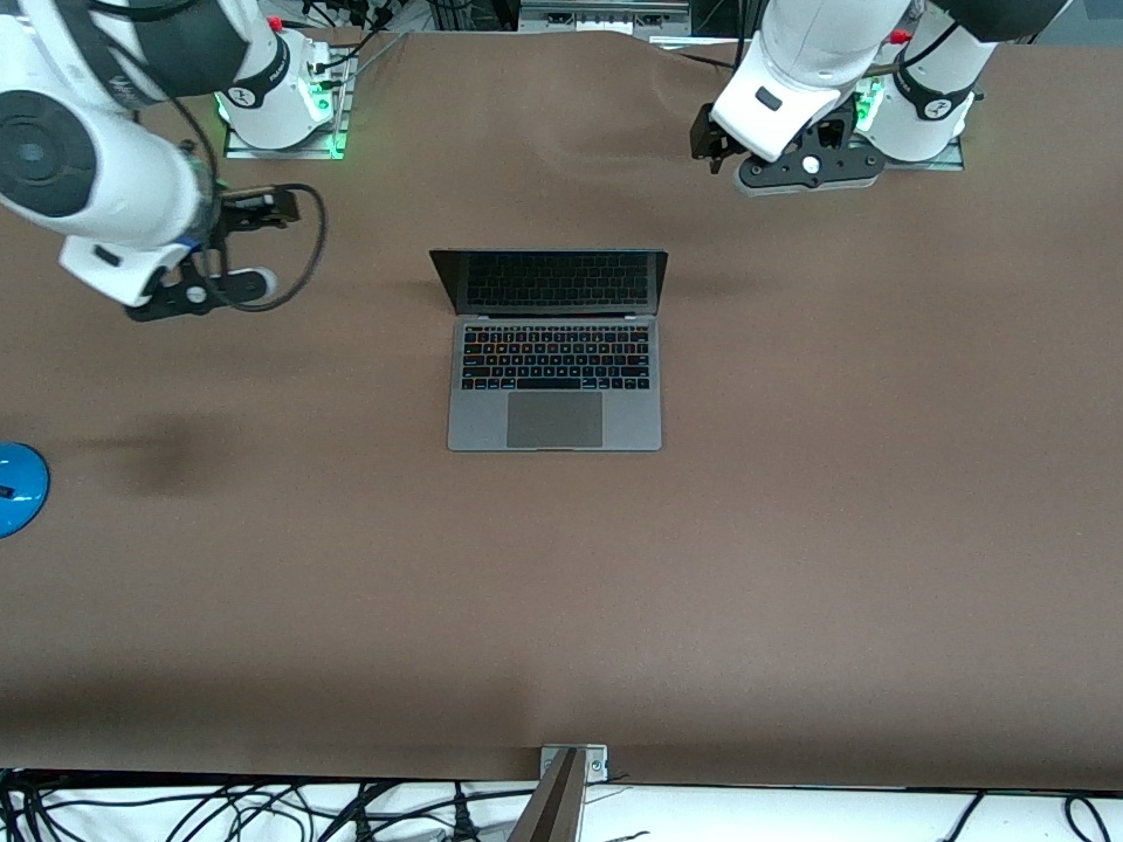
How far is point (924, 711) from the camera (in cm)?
98.2
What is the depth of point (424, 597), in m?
1.028
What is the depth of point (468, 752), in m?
0.963
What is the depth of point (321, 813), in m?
0.951
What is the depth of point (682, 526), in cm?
105.6
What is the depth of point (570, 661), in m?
1.002
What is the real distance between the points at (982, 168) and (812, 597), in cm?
76.6
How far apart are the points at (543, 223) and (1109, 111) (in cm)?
97.6
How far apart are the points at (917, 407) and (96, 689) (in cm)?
118.4
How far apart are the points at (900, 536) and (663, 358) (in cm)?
41.4
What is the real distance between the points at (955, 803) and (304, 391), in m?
1.032
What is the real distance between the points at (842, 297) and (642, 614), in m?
0.572
